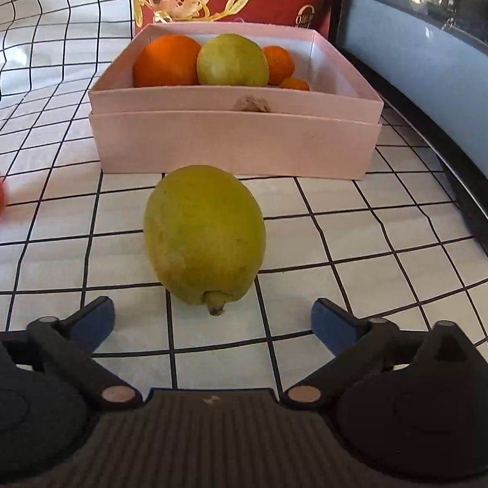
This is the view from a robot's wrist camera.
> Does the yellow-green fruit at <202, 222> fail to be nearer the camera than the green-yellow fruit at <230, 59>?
no
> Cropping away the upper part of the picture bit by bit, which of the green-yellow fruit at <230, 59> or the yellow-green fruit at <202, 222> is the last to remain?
the yellow-green fruit
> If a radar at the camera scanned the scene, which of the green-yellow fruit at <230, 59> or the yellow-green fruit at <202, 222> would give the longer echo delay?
the green-yellow fruit
